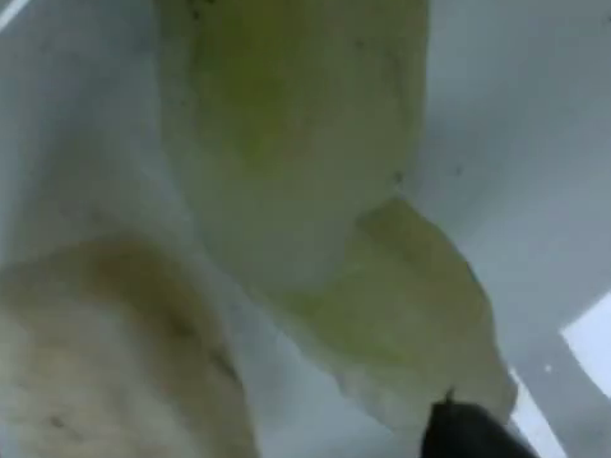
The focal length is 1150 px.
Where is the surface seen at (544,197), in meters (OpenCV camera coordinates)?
(0.031, -0.004, 0.156)

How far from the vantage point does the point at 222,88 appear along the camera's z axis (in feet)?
0.409

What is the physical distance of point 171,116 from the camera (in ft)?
0.430

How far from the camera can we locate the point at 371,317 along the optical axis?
14.0cm

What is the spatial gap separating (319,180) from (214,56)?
0.060ft

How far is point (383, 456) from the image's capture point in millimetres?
173

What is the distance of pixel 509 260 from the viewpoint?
0.160 meters

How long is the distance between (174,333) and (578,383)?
0.064m

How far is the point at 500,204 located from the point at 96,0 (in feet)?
0.196

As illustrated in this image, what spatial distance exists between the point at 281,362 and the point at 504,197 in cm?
3.8

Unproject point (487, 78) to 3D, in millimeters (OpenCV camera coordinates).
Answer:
(22, -19, 146)

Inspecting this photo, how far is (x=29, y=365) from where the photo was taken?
0.141 m

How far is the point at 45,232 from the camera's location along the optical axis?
0.474 feet

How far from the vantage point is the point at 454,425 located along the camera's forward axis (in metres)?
0.111

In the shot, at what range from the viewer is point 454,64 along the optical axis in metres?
0.144

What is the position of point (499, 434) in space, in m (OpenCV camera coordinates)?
(0.018, 0.019, 0.110)
